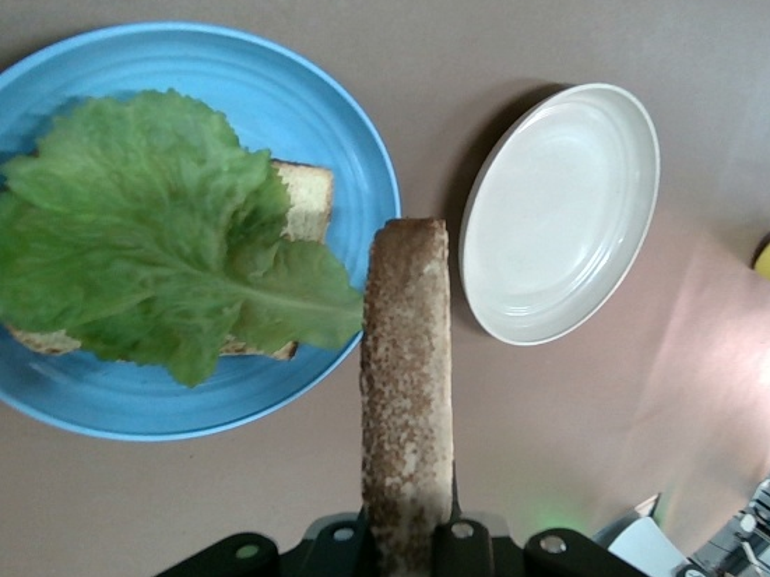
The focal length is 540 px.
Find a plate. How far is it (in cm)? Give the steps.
Position in the image: (561, 204)
Opposite edges: (496, 337), (620, 88)
Apparent span = sqrt((620 - 496)**2 + (337 - 88)**2) = 278 px
Real span ~ 19.9 cm
Depth = focal length * real span / apparent span = 540 * 19.9 / 278 = 38.7 cm
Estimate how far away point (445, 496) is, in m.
0.12
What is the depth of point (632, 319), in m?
0.57
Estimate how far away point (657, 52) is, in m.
0.42
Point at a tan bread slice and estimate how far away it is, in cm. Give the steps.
Position in the image: (405, 344)
Opposite edges: (363, 418), (451, 417)
Apparent span = sqrt((451 - 363)**2 + (418 - 417)**2) = 88 px
Real span ~ 1.9 cm
Depth = focal length * real span / apparent span = 540 * 1.9 / 88 = 11.7 cm
